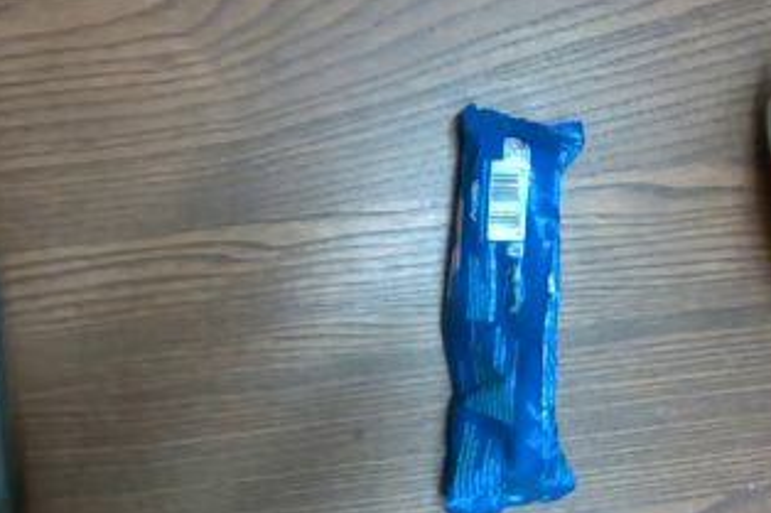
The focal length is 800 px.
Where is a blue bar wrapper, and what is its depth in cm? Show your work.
Position in the image: (507, 467)
Edge pixels: (505, 505), (516, 118)
Apparent size = √((516 - 505)² + (505 - 118)²) = 387 px
Actual size ≈ 18.1 cm
Distance from the camera = focal length × actual size / apparent size = 800 × 18.1 / 387 = 37.4 cm
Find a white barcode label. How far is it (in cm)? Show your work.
Position in the image: (507, 170)
Edge pixels: (503, 239), (510, 158)
Apparent size = √((510 - 503)² + (239 - 158)²) = 81 px
Actual size ≈ 3.8 cm
Distance from the camera = focal length × actual size / apparent size = 800 × 3.8 / 81 = 37.5 cm
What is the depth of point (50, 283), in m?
0.38
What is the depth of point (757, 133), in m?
0.41
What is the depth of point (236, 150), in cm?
39.0
